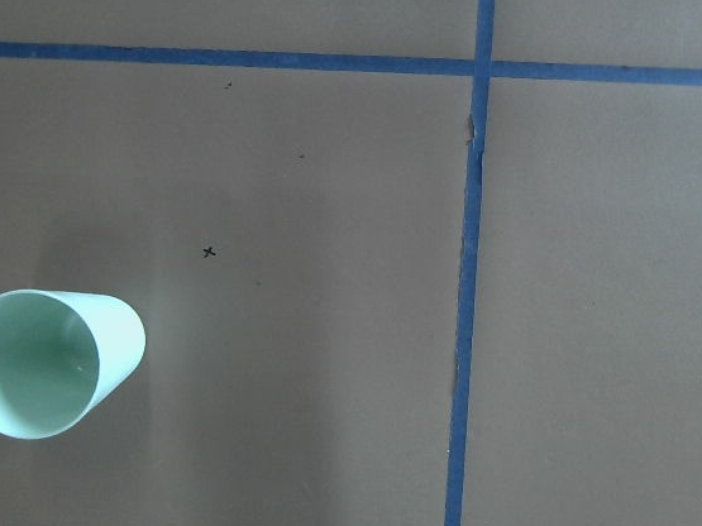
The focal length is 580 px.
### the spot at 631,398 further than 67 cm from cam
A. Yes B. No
B

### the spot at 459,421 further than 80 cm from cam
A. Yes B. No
B

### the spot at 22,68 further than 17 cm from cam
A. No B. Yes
B

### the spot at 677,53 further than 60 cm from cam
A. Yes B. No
B

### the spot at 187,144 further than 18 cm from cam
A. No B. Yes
B

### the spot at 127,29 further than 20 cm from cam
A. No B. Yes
B

